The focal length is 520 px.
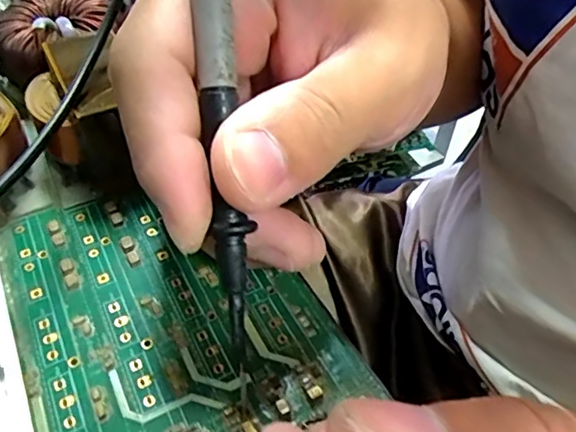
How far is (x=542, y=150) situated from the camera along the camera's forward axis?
248 mm

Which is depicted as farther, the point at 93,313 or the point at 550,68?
the point at 550,68

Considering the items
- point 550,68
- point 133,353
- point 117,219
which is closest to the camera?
point 133,353

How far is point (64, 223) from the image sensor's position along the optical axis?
0.17 m

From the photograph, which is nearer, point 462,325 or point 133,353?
point 133,353

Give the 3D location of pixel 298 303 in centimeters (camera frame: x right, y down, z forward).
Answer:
(0.3, 2.5, 14.9)

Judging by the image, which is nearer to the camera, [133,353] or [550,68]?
[133,353]

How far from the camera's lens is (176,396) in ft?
0.42

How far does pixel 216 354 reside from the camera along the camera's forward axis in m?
0.14

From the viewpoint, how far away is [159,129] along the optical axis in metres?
0.11

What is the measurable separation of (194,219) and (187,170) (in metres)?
0.01

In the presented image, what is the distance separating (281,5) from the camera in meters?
0.13

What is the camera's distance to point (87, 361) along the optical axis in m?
0.14

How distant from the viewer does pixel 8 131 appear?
16.4 centimetres

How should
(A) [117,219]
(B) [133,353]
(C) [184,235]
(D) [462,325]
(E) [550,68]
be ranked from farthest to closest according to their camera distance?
1. (D) [462,325]
2. (E) [550,68]
3. (A) [117,219]
4. (B) [133,353]
5. (C) [184,235]

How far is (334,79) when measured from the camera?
4.97 inches

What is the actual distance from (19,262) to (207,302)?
0.06 metres

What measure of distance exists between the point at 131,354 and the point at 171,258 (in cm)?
3.3

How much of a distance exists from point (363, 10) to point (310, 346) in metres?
0.09

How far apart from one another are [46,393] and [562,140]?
22.5 centimetres

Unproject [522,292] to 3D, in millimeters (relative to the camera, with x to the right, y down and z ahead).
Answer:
(121, 40, 275)

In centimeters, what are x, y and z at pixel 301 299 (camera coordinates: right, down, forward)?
(0.4, 2.4, 15.0)

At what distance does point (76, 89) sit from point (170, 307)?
0.239 feet
